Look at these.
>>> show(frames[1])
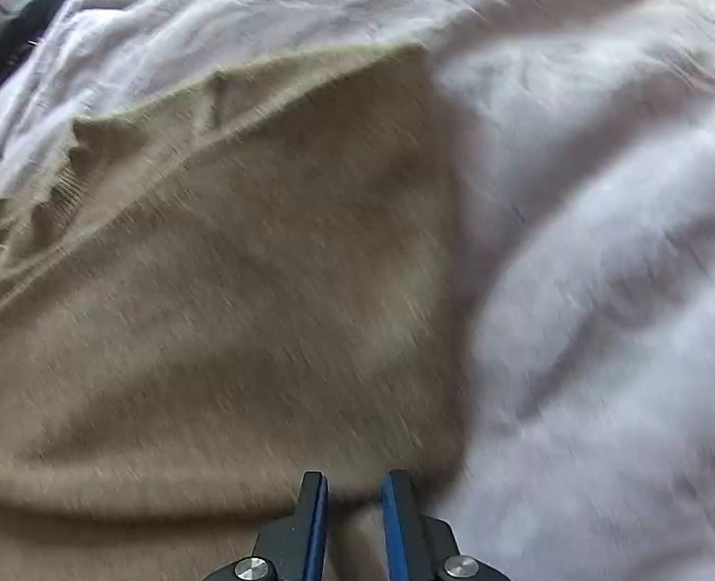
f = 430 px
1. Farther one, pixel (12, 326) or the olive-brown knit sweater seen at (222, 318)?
pixel (12, 326)
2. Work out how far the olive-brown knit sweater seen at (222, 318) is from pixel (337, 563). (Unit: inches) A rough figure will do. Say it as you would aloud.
three inches
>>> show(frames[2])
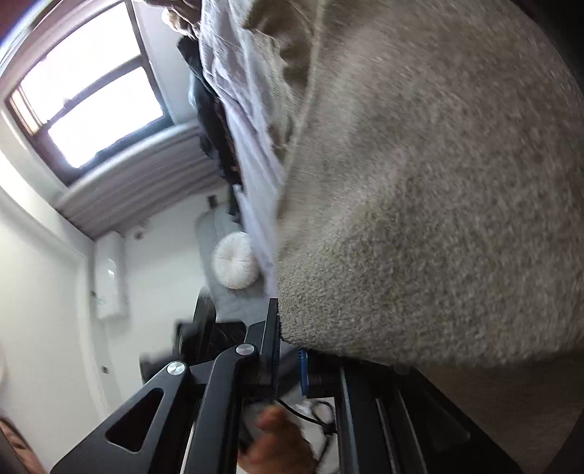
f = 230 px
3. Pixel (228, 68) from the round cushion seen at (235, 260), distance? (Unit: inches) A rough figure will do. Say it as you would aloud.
forty-nine inches
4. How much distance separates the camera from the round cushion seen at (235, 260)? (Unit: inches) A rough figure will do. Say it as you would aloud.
fifty-six inches
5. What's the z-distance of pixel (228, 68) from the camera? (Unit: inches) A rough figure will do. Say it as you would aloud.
nine inches
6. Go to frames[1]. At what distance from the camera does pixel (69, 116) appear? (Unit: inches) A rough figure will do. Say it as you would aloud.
eleven inches
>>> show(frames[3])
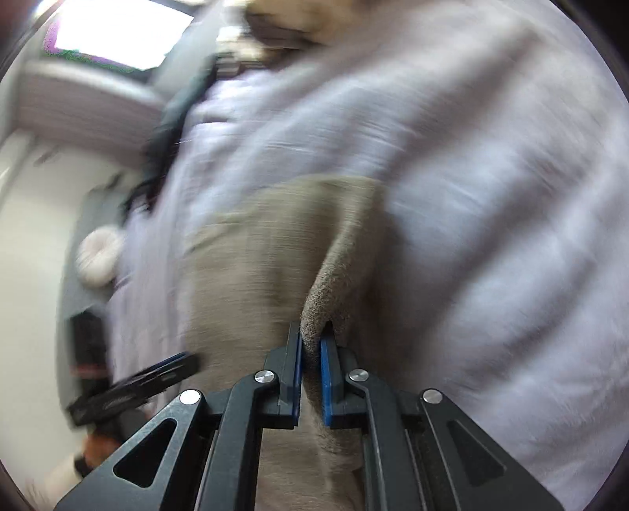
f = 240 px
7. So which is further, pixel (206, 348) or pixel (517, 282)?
pixel (206, 348)
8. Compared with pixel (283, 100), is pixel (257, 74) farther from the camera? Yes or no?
yes
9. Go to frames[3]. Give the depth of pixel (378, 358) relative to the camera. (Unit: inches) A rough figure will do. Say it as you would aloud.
five inches
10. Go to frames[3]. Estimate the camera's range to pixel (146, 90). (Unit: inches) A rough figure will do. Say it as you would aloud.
forty-five inches
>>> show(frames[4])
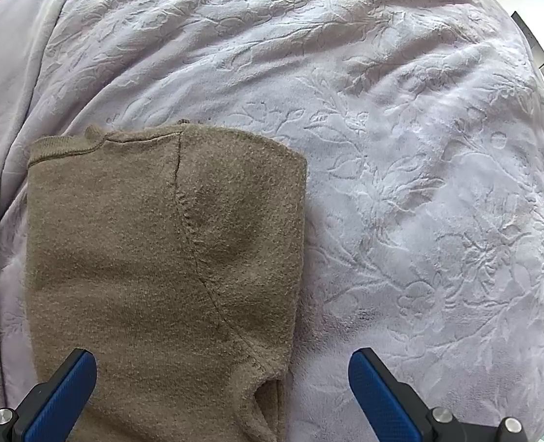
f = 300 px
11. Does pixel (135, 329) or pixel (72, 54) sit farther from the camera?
pixel (72, 54)
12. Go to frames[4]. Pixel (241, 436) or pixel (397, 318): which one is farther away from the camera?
pixel (397, 318)
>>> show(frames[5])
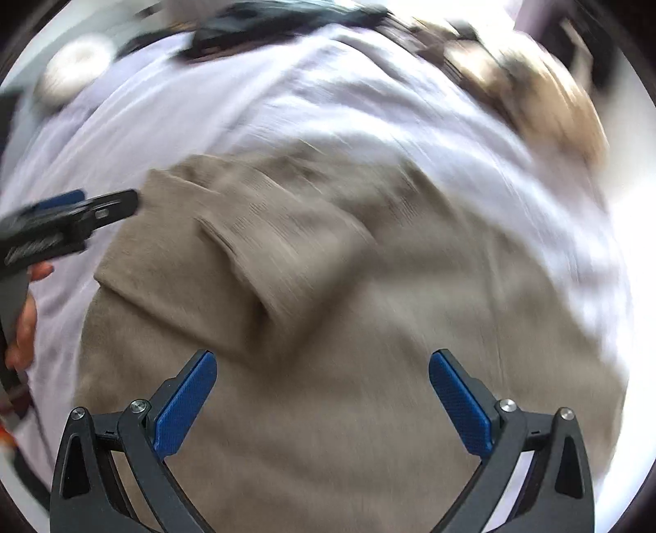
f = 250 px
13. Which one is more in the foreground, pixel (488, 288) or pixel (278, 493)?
pixel (278, 493)
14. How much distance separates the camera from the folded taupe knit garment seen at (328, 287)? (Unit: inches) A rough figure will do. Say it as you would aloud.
eight inches
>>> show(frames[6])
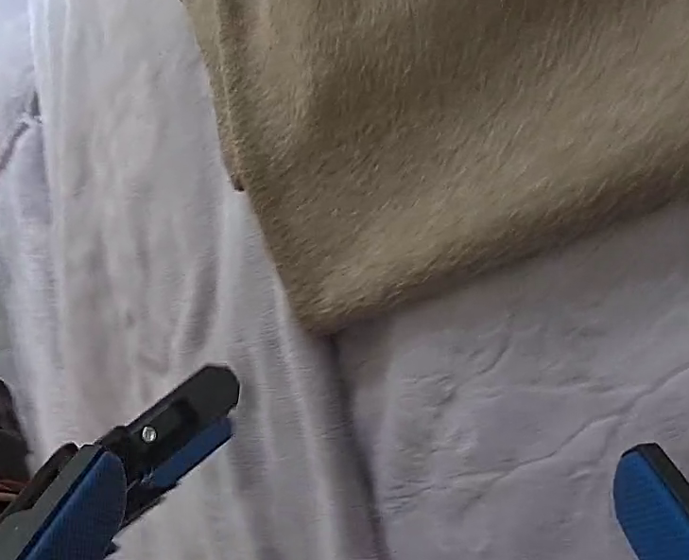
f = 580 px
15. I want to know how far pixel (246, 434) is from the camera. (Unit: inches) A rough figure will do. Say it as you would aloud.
fourteen inches
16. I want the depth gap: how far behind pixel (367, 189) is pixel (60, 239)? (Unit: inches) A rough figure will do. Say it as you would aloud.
fifteen inches
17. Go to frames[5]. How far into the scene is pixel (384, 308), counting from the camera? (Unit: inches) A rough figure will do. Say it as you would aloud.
eight inches
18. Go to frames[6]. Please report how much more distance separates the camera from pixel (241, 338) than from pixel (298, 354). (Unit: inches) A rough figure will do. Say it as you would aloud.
two inches
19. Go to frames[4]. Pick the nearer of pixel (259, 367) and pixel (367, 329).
pixel (259, 367)
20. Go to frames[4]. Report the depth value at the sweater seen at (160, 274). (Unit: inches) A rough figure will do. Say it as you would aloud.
seven inches
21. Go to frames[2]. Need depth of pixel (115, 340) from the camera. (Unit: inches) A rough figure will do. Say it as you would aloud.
sixty inches
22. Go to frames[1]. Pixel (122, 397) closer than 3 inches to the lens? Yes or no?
no
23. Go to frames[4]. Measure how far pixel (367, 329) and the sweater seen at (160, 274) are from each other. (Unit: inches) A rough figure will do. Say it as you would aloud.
six inches
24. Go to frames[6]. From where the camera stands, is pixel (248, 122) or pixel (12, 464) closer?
pixel (12, 464)
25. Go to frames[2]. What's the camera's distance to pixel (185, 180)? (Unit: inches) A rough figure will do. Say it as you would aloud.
seventy-seven inches
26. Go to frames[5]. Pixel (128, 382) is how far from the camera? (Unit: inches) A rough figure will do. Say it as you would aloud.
six inches
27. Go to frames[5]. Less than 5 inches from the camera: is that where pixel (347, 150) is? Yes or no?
no
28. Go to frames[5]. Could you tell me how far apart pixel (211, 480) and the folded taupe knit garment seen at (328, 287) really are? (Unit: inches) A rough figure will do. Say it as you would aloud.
eight inches
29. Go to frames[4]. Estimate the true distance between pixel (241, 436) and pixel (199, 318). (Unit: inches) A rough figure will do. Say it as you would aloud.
three inches
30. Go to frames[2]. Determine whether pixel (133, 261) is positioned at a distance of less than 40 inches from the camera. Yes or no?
no
